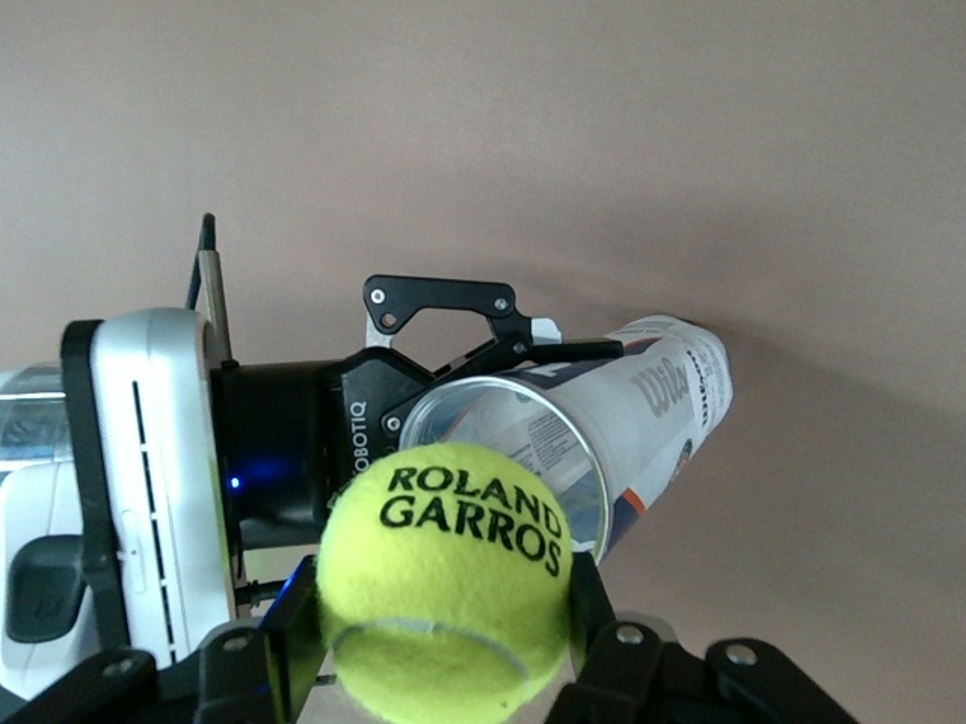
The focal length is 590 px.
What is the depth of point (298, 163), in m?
0.508
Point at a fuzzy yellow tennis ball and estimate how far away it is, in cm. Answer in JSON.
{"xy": [444, 576], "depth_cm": 11.6}
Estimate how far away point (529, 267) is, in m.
0.398
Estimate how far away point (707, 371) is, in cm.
27.5
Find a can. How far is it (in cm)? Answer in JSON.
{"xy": [606, 429], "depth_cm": 17.3}
